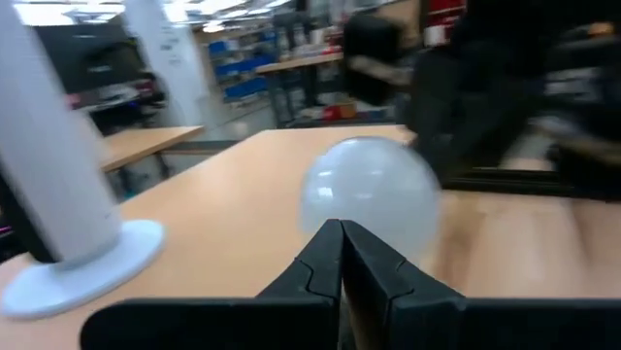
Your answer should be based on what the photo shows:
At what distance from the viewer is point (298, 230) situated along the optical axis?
2.005 feet

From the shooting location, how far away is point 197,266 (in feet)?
1.847

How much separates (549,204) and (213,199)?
0.729 meters

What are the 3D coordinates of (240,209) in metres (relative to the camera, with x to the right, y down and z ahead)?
(-0.172, 0.074, 0.739)

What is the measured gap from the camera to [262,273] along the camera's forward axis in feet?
1.684

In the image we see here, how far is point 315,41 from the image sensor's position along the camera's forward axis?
8.456 ft

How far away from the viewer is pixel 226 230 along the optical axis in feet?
2.179

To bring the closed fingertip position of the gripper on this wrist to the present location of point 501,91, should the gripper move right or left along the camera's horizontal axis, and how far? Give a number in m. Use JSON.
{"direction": "right", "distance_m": 0.086}

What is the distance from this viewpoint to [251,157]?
1.088m

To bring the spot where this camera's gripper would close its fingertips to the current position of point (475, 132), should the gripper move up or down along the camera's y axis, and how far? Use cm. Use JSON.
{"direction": "up", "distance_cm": 4.2}

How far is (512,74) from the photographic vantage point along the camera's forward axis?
16.1 cm

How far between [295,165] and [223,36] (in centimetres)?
508.7

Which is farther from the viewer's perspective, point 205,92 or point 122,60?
point 205,92

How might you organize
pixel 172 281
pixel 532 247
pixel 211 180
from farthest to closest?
pixel 211 180 > pixel 172 281 > pixel 532 247

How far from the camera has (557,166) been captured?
0.593 feet

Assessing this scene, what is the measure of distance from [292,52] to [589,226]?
2.545 meters

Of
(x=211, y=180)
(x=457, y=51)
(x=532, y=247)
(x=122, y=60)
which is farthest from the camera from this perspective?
(x=122, y=60)

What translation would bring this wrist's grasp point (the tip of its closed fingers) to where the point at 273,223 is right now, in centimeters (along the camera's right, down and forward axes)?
(-9.3, 7.5, 54.3)

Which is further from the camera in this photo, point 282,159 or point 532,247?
point 282,159

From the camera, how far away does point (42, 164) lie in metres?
0.520

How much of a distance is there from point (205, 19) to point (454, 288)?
5.955 metres

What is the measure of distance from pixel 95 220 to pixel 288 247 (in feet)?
1.233

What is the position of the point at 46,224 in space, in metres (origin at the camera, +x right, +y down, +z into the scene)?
(-0.467, 0.081, 0.543)

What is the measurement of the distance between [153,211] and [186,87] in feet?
15.302

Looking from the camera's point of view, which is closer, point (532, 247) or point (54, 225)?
point (532, 247)

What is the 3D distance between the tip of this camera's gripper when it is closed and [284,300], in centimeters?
7.7

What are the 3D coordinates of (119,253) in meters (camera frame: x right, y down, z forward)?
(-0.388, 0.151, 0.625)
